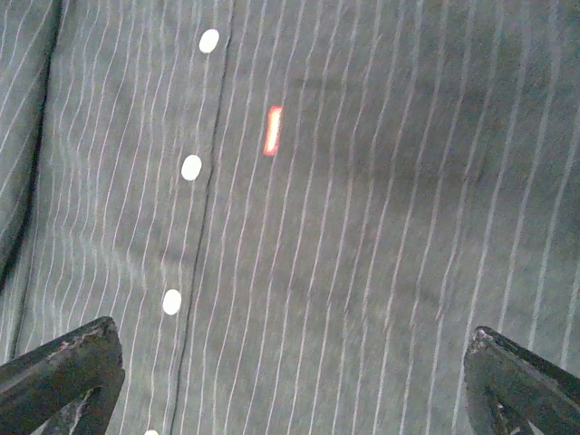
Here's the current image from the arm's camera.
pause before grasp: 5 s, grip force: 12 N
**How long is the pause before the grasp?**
5 seconds

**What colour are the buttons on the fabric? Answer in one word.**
White

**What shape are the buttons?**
The buttons are round.

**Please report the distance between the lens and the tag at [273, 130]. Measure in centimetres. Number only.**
20

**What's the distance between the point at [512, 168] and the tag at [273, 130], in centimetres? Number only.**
12

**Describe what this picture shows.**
A dark grey striped garment with a row of white buttons and a small red tag lies spread out, with two dark gripper fingers at the lower corners.

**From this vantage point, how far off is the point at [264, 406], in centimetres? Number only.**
19

